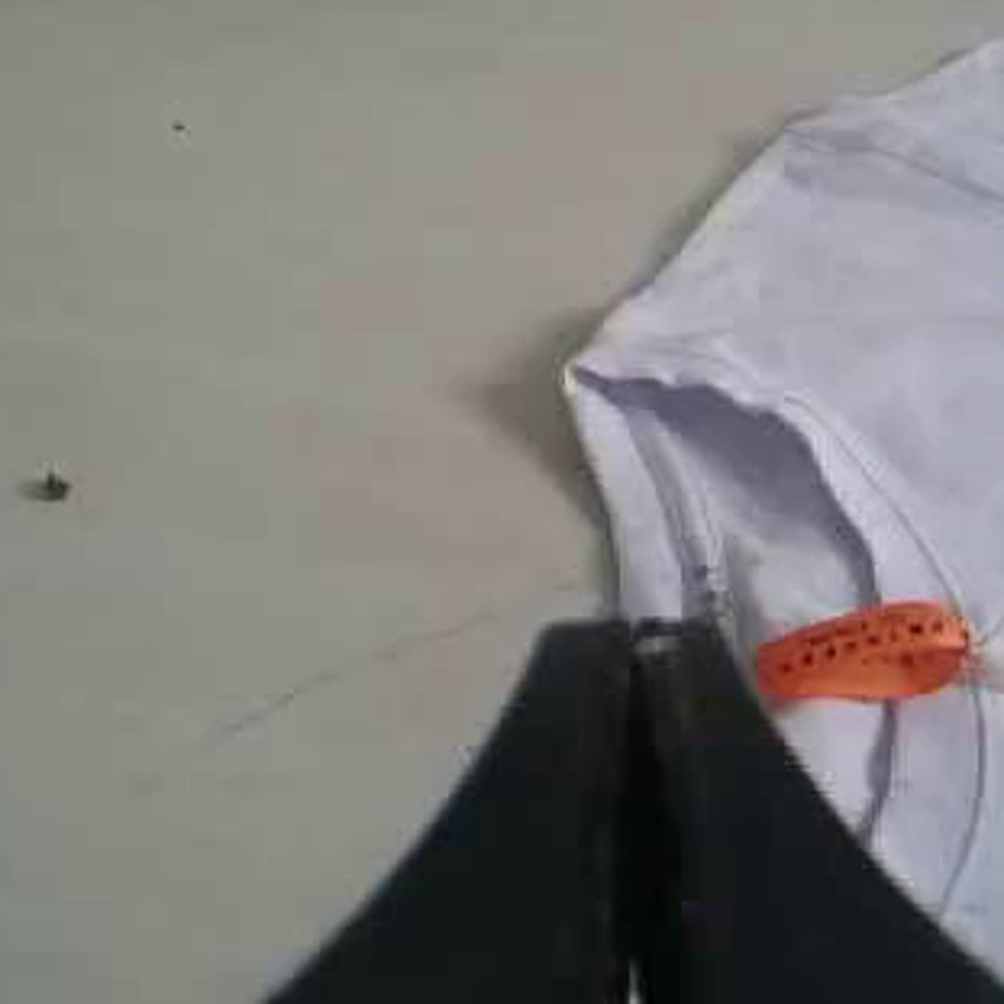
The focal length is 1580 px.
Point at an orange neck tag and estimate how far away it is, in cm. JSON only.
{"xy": [863, 650], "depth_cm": 33.5}
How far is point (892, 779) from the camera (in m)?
0.327
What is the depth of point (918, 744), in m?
0.334
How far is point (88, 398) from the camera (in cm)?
40.5
